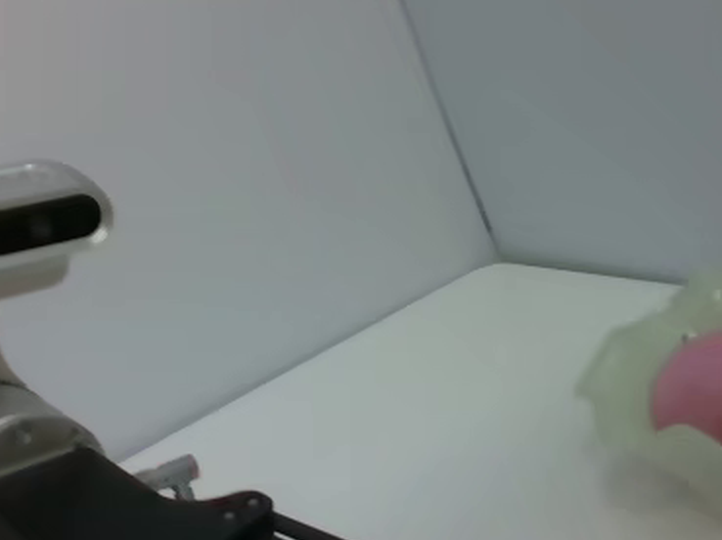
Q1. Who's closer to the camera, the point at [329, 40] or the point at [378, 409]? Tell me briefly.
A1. The point at [378, 409] is in front.

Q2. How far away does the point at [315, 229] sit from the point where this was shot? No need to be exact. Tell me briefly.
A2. Around 958mm.

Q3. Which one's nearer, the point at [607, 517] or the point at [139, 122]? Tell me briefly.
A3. The point at [607, 517], it seems.

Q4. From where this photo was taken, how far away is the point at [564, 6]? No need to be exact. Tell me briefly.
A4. 772mm from the camera.

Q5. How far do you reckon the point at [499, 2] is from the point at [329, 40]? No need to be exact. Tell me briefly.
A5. roughly 163mm

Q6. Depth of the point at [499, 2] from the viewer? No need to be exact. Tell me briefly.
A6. The camera is 839mm from the point at [499, 2].

